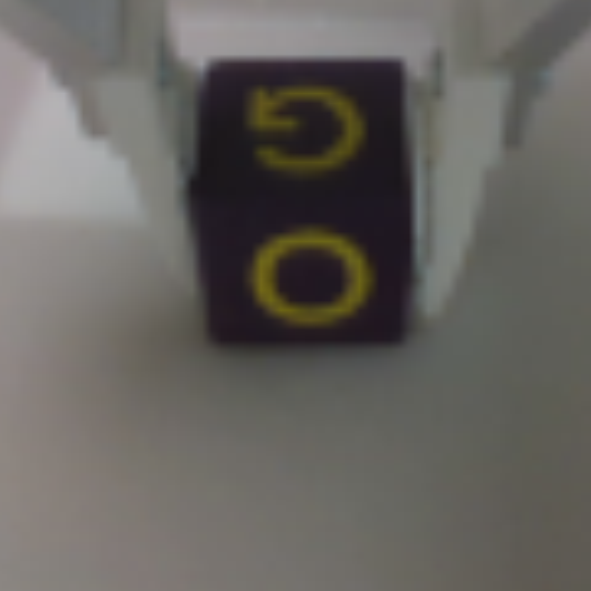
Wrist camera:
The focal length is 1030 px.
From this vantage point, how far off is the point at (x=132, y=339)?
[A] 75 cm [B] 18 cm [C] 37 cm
[B] 18 cm
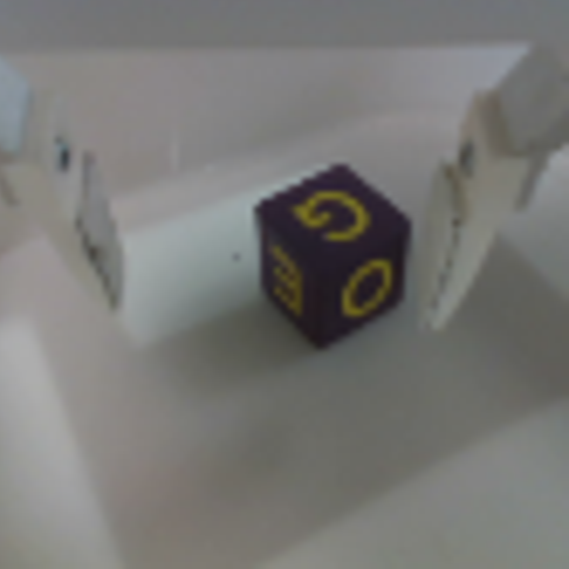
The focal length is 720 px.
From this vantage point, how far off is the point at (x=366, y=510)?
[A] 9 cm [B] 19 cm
[B] 19 cm
